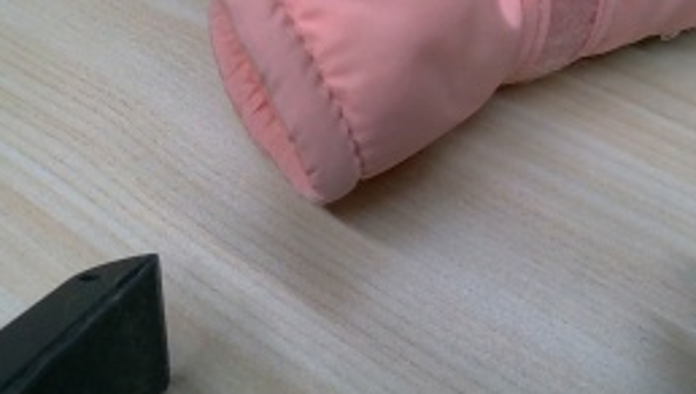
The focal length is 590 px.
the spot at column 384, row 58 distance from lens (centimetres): 8.9
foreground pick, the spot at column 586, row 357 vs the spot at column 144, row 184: spot at column 586, row 357
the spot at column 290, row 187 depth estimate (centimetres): 11.9
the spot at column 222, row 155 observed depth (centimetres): 12.4
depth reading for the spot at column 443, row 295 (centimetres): 10.6
